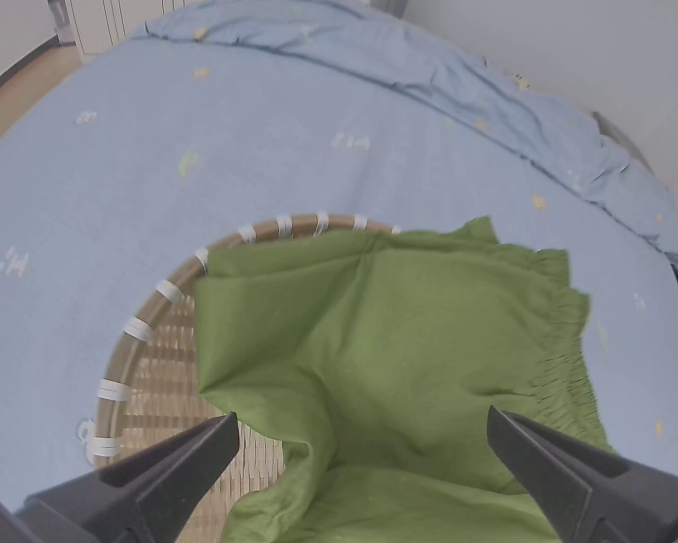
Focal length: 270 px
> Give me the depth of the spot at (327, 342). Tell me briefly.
I'd estimate 16.3 centimeters.
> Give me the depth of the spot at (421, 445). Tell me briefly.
I'd estimate 15.0 centimeters.
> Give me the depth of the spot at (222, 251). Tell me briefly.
I'd estimate 14.0 centimeters.
